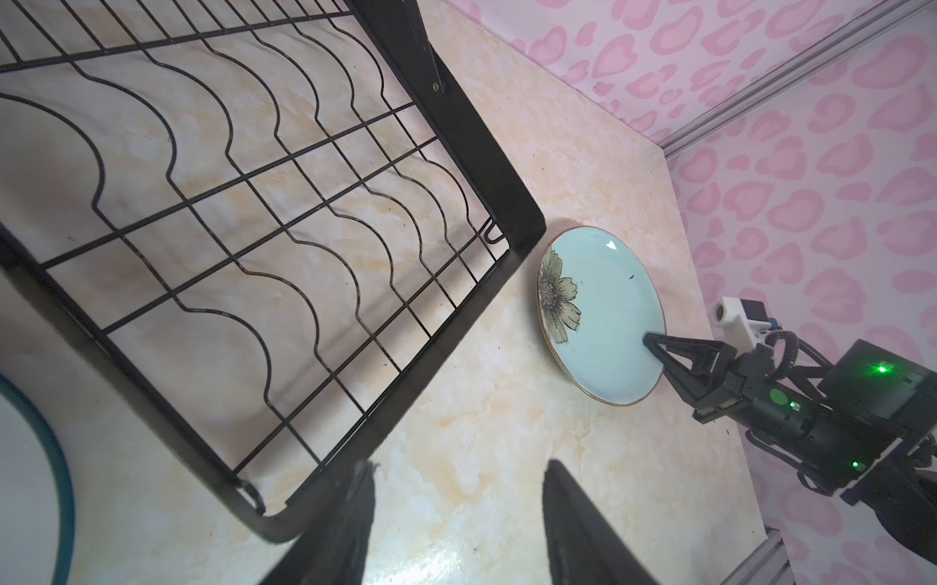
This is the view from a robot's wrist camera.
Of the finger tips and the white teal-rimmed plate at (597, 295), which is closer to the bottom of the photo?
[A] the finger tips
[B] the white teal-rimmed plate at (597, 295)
A
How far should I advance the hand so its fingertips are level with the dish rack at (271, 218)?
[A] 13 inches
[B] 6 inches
B
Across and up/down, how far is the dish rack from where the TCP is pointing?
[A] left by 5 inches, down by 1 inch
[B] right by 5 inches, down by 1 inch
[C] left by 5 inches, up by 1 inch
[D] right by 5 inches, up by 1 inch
C
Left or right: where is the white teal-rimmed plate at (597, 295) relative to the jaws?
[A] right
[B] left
A
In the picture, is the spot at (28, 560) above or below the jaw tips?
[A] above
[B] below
B
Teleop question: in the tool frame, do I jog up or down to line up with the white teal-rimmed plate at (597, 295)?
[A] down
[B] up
A
